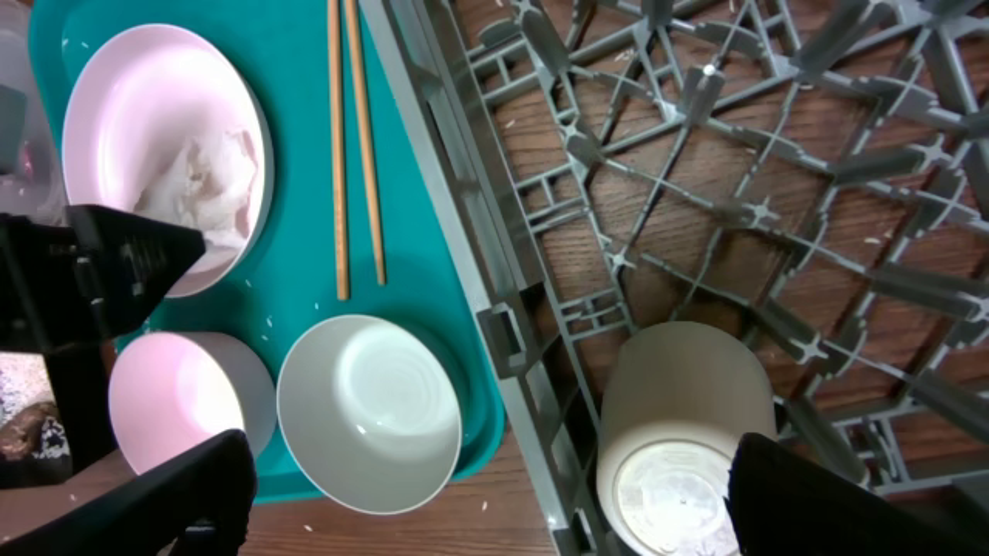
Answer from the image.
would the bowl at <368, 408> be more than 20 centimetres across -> No.
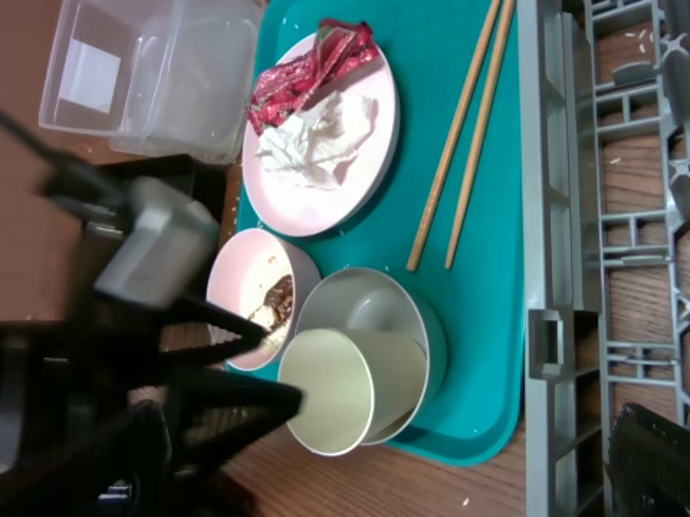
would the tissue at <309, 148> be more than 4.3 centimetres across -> Yes.
